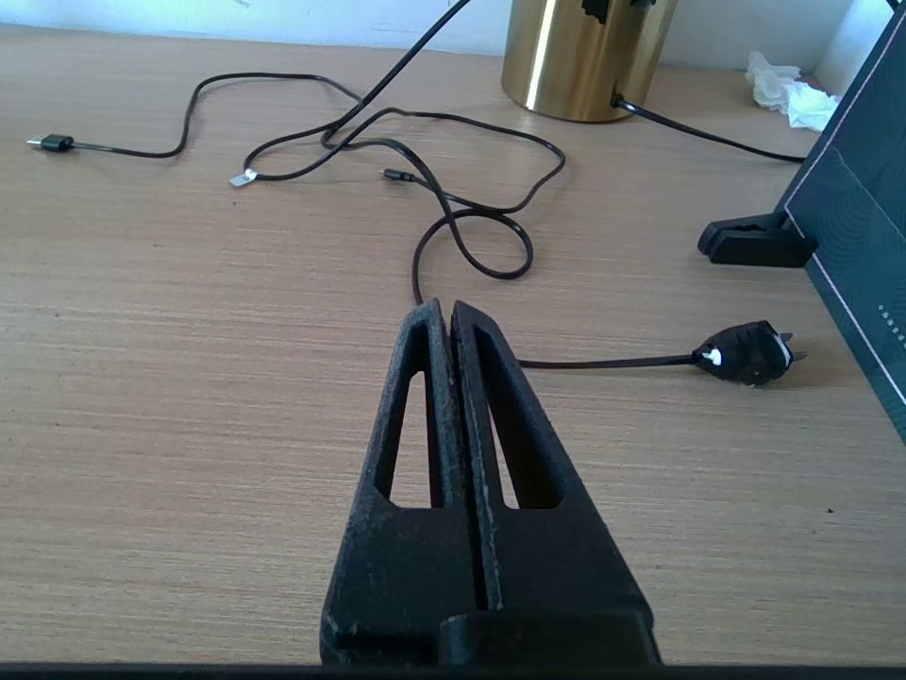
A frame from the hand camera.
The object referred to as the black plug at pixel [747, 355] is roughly 0.048 m long.
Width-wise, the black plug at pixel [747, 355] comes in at 0.033 m.
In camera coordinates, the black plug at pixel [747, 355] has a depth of 0.323 m.
